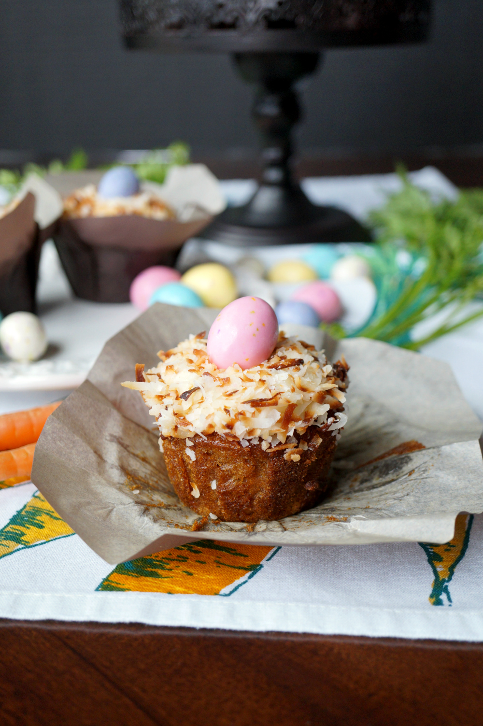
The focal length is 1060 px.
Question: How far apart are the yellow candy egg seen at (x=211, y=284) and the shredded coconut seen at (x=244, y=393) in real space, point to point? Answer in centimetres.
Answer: ~16.9 cm

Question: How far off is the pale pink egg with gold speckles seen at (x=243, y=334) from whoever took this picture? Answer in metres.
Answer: ~0.356 m

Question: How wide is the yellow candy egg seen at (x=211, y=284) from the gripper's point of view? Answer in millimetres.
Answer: ~26 mm

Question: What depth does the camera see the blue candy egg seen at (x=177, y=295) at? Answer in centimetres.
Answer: ~48.1 cm

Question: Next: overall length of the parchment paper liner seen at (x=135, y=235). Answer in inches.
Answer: ~3.4 in

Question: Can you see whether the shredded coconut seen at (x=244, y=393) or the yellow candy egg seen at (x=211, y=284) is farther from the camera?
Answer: the yellow candy egg

